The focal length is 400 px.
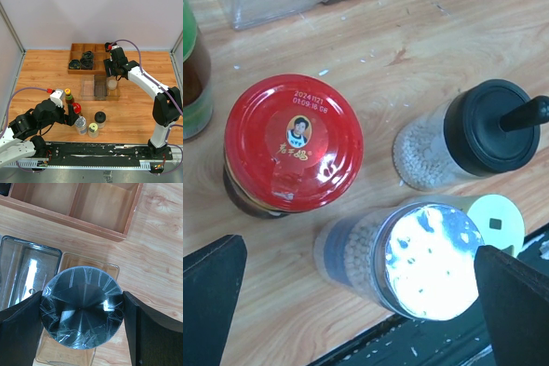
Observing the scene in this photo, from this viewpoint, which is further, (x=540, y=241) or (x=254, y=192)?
(x=540, y=241)

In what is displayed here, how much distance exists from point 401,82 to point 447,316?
235 millimetres

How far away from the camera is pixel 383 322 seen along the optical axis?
1.102 ft

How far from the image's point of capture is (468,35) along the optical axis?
1.307 ft

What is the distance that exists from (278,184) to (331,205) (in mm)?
150

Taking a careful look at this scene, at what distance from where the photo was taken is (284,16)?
0.333 m

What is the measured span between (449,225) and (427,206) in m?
0.014

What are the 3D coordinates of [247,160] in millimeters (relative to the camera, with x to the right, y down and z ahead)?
(-53, -10, 179)

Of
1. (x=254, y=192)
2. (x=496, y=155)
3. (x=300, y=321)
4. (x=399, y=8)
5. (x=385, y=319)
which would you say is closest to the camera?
(x=254, y=192)

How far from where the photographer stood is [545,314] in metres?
0.091

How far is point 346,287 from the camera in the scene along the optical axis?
0.847ft

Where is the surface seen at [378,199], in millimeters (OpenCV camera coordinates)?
(11, 15, 346)

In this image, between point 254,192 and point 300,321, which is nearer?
point 254,192

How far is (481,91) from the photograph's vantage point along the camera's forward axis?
26.1 cm

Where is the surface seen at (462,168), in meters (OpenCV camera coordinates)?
(0.065, -0.010, 0.275)

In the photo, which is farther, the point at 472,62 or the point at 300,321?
the point at 472,62

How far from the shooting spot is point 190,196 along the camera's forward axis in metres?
0.294

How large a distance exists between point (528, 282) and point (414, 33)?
32.0 centimetres

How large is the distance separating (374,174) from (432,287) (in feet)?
0.561

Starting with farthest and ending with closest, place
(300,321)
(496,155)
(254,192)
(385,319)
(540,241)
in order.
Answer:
(540,241), (385,319), (300,321), (496,155), (254,192)

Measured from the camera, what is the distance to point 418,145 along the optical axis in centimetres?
31.6

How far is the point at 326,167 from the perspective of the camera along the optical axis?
0.191 metres

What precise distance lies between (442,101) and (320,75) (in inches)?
4.60
